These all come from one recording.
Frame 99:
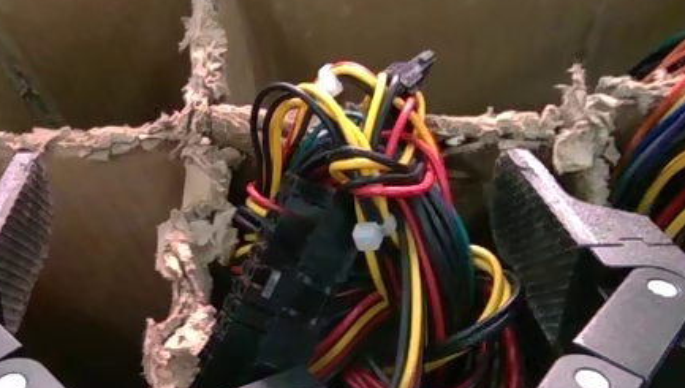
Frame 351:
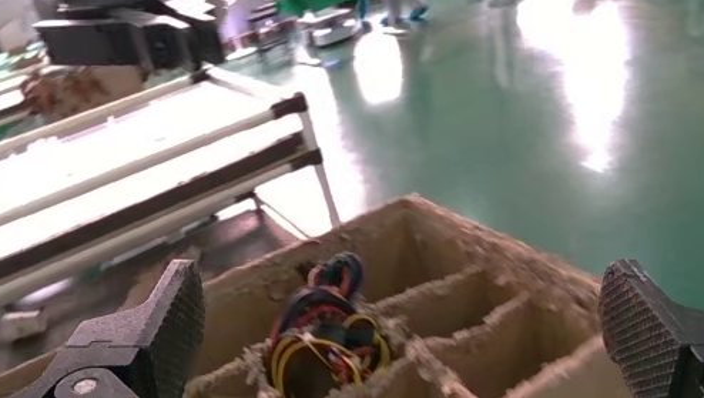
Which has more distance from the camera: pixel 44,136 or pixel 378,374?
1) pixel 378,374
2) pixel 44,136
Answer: 2
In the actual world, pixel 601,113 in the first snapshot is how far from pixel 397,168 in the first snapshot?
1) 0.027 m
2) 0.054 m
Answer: 2
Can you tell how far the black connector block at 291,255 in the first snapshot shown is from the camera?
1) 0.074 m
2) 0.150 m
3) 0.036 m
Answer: 2
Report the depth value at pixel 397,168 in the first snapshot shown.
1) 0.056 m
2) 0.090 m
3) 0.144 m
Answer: 3
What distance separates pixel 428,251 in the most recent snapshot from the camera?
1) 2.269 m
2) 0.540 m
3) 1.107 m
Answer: 2
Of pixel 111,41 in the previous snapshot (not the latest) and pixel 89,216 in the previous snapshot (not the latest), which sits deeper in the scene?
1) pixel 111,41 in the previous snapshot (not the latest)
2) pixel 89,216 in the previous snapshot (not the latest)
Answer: 1
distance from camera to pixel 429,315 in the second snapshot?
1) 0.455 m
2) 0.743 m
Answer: 1
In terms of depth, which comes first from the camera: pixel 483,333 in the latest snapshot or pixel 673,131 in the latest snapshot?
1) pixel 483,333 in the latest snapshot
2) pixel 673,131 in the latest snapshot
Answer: 1
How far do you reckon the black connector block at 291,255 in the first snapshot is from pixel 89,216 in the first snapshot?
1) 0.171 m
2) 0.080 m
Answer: 2
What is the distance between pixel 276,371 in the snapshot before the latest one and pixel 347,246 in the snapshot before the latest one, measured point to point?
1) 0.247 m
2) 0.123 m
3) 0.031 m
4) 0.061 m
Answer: 3
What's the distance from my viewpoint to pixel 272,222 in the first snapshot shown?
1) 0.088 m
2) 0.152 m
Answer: 2
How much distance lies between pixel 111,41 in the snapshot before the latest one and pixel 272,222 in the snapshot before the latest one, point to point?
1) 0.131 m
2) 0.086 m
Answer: 1
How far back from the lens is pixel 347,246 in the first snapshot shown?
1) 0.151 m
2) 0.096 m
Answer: 1
